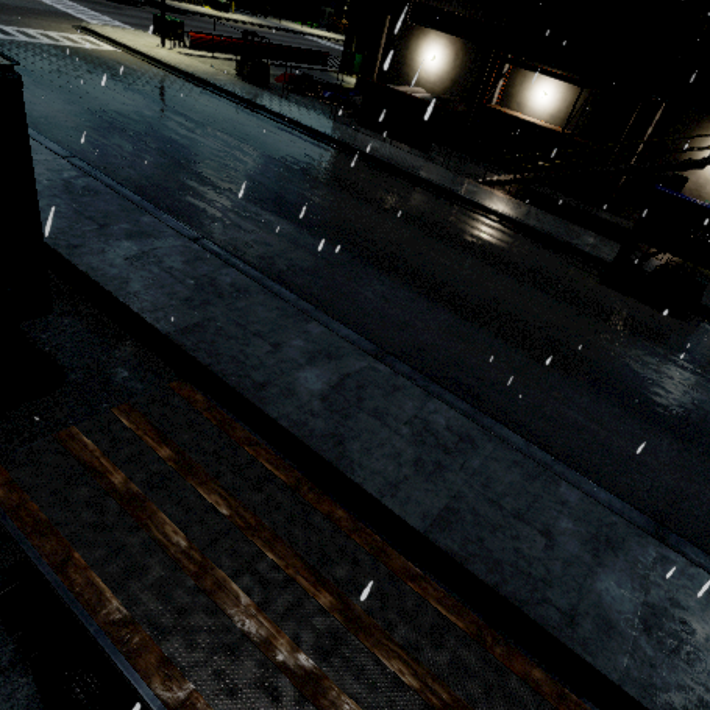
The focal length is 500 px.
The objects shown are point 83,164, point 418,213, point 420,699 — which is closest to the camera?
point 420,699

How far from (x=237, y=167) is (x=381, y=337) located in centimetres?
951

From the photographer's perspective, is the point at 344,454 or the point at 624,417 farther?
the point at 624,417

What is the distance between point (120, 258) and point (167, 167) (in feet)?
21.2

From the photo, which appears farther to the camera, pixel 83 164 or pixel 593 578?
pixel 83 164

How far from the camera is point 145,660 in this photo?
3.20 meters

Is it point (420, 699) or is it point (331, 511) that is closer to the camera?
point (420, 699)

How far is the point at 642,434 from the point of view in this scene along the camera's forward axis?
939 centimetres

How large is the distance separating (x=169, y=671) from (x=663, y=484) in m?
8.23

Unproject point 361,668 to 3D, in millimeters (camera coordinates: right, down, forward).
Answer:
(43, 2256, 3489)

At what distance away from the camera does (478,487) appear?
6859mm

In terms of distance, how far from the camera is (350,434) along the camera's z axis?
7111 mm

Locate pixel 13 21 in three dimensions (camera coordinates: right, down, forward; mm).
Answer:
(-17666, -17210, 26585)

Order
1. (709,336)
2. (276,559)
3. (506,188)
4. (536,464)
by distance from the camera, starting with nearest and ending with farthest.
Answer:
(276,559) → (536,464) → (709,336) → (506,188)

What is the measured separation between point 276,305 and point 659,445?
25.0 ft

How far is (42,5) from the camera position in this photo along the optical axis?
3290 cm

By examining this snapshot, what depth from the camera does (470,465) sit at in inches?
283

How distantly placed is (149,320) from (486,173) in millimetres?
17848

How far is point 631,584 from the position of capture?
6.12 metres

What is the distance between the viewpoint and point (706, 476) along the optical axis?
8.79 metres

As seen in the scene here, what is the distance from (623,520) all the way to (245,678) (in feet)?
19.3

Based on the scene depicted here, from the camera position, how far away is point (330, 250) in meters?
12.8

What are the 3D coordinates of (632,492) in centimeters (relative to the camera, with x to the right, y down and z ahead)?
(448, 222, 797)
